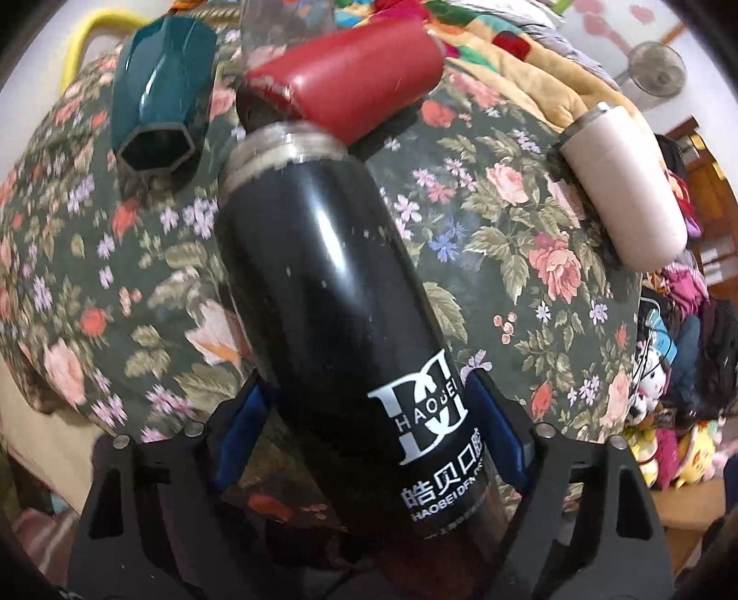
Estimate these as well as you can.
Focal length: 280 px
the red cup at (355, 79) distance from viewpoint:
9.6cm
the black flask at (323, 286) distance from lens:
6.9cm
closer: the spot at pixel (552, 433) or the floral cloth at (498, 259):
the spot at pixel (552, 433)
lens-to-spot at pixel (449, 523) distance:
6.8cm
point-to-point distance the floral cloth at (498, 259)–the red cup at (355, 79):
12.2cm
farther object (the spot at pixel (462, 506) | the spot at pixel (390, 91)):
the spot at pixel (390, 91)
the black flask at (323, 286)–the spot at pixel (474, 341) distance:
10.0cm
